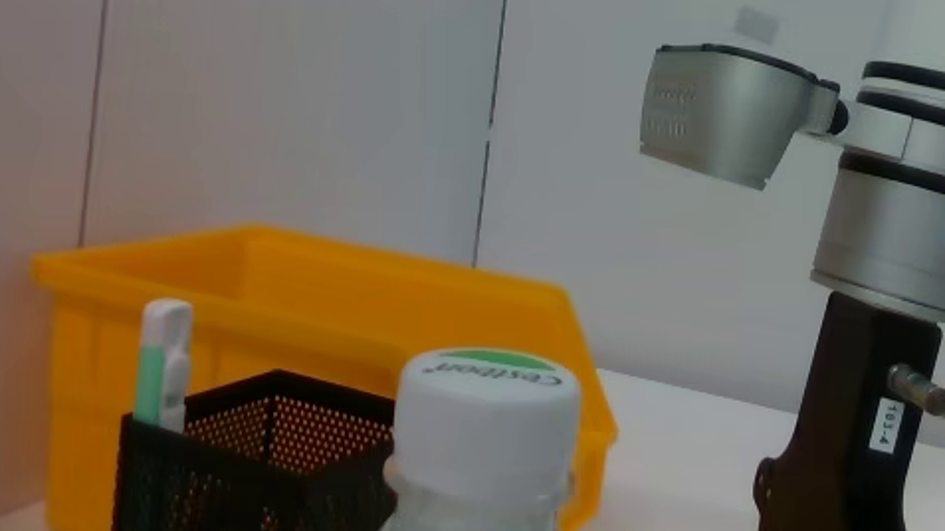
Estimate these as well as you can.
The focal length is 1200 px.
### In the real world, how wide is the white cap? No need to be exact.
Approximately 3 cm.

